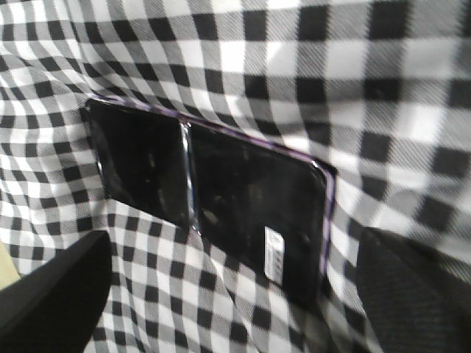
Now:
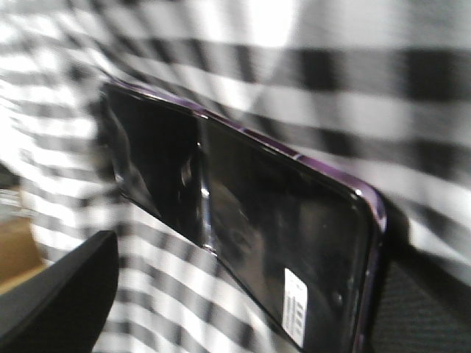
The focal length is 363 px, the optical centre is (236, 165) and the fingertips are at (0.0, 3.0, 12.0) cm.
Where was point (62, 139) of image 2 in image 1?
[24, 147]
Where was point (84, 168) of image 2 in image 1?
[48, 171]
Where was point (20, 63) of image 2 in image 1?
out of view
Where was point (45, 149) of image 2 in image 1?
[7, 156]
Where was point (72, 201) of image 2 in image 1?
[36, 202]
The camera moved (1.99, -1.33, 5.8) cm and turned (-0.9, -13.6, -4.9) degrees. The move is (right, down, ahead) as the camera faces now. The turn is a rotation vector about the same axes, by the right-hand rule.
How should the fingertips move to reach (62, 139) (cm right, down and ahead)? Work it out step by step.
Match in image 1: (24, 147)
Lens distortion: small
Without the rotation = (24, 147) rotated by (0.9, 13.6, 4.9) degrees = (129, 130)
Disparity in x = 129 - 62 = 67 px
Pixels from centre = 129 - 236 = -107 px
Depth = (focal length * move right - pixels from centre * move ahead) / disparity = (363 * 1.99 - (-107) * 5.8) / 67 = (722.37 - (-620.6)) / 67 = 1342.97 / 67 = 20.0 cm
Right of the camera = (x - centre x) * depth / focal length = (62 - 236) * 20.0 / 363 = -9.6 cm
Down from the camera = (y - centre y) * depth / focal length = (139 - 165) * 20.0 / 363 = -1.4 cm
From the fingertips = (right, down, depth) - fingertips = (-9.6, -1.4, 20.0) - (0.0, 3.0, 12.0) = (-9.6, -4.4, 8.0) cm
Between the fingers? no
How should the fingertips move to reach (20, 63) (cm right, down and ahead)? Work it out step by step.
Match in image 1: out of view, so can't triangulate
Depth ~ 21.1 cm
Right of the camera = (x - centre x) * depth / focal length = (20 - 236) * 21.1 / 363 = -12.6 cm
Down from the camera = (y - centre y) * depth / focal length = (63 - 165) * 21.1 / 363 = -5.9 cm
From the fingertips = (right, down, depth) - fingertips = (-12.6, -5.9, 21.1) - (0.0, 3.0, 12.0) = (-12.6, -8.9, 9.1) cm
Between the fingers? no
